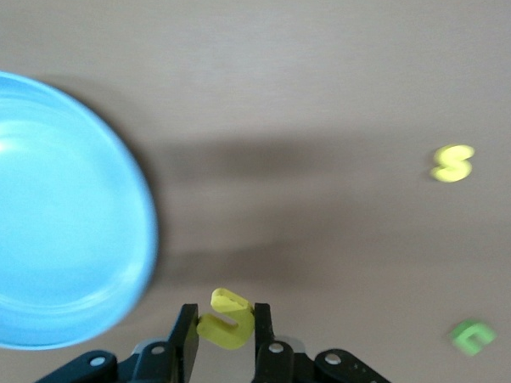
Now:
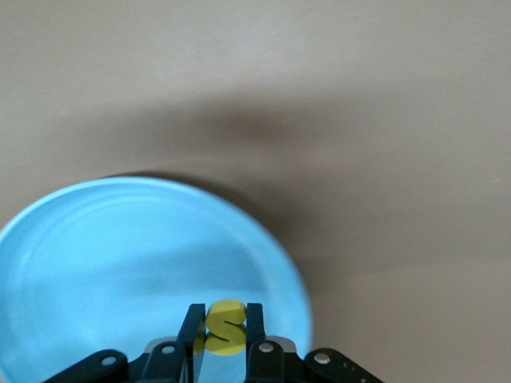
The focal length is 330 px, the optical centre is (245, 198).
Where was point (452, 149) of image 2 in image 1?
[284, 80]
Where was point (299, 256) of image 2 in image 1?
[153, 171]
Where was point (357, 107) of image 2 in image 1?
[199, 34]
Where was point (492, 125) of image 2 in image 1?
[318, 60]
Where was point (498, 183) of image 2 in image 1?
[327, 115]
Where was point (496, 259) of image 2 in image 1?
[331, 189]
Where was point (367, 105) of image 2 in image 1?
[207, 33]
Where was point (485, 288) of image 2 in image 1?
[324, 218]
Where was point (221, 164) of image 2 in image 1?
[82, 78]
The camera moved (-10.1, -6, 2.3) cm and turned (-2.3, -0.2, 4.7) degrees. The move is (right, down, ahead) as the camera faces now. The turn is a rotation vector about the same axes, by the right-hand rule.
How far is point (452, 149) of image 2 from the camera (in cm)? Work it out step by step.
Same point in image 1: (284, 80)
Lens distortion: small
Corrected for the turn = (284, 80) rotated by (2.3, 0.2, -4.7) degrees = (275, 62)
Disparity in x = 275 - 452 = -177 px
Pixels from centre = 275 - 245 = 30 px
Depth = (focal length * move right - pixels from centre * move ahead) / disparity = (330 * (-10.1) - 30 * 2.3) / (-177) = (-3333 - 69) / (-177) = -3402 / (-177) = 19.2 cm
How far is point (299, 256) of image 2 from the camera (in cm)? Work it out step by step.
Same point in image 1: (153, 171)
Lens distortion: small
Corrected for the turn = (153, 171) rotated by (2.3, 0.2, -4.7) degrees = (151, 165)
Disparity in x = 151 - 299 = -148 px
Pixels from centre = 151 - 245 = -94 px
Depth = (focal length * move right - pixels from centre * move ahead) / disparity = (330 * (-10.1) - (-94) * 2.3) / (-148) = (-3333 - (-216.2)) / (-148) = -3116.8 / (-148) = 21.1 cm
